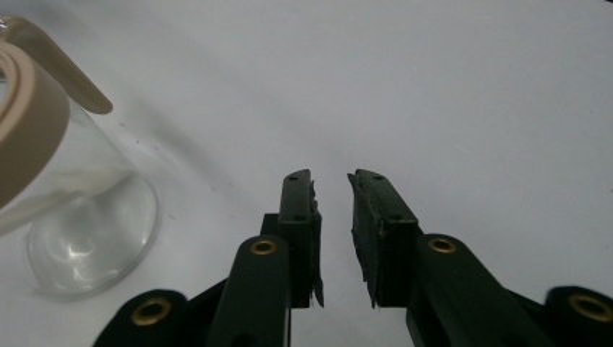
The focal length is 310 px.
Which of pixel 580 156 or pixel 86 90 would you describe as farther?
pixel 580 156

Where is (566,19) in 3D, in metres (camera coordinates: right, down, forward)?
(0.212, -0.126, 0.253)

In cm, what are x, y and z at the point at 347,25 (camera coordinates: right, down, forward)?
(3.5, -12.4, 26.1)

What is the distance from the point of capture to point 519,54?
0.235 meters

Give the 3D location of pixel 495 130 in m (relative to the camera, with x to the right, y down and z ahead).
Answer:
(0.122, -0.028, 0.201)

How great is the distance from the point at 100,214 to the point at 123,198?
0.015 metres

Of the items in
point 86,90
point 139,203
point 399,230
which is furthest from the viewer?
point 139,203

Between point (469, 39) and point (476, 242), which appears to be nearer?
point (476, 242)

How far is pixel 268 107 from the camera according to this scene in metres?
0.220

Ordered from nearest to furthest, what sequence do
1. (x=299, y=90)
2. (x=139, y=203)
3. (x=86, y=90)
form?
(x=86, y=90)
(x=139, y=203)
(x=299, y=90)

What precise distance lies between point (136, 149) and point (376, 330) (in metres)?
0.181

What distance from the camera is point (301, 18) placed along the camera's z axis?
0.881 ft

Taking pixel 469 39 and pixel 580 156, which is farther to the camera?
pixel 469 39

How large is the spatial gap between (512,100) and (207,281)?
0.226 meters

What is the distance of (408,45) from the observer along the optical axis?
0.245 meters

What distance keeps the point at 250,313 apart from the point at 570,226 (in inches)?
7.45

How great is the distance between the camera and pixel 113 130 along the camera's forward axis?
8.50 inches

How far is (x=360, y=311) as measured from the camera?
152 mm

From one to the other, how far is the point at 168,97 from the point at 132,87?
33 mm

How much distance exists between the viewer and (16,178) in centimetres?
10.2

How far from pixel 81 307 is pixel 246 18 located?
9.52 inches

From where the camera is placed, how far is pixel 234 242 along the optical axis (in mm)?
173

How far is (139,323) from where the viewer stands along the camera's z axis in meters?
0.058
